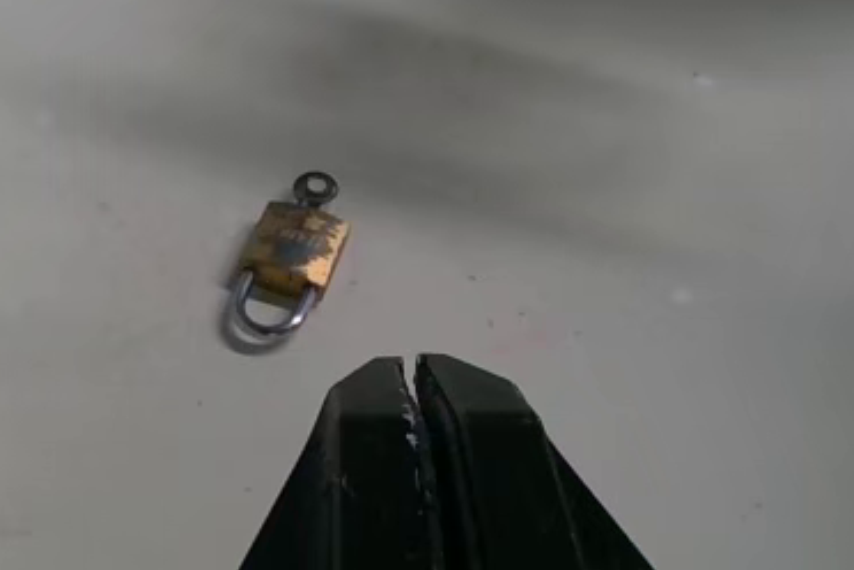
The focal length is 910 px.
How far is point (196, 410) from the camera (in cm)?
20.4
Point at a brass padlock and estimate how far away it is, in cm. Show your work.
Position in the image: (292, 253)
Opposite edges: (251, 234), (331, 274)
Span in pixels = √((331 − 251)² + (274 − 234)²) = 89 px
True span ≈ 2.3 cm
Distance from the camera = focal length × true span / span in pixels = 910 × 2.3 / 89 = 23.5 cm
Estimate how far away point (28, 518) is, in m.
0.185
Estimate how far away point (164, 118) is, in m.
0.257
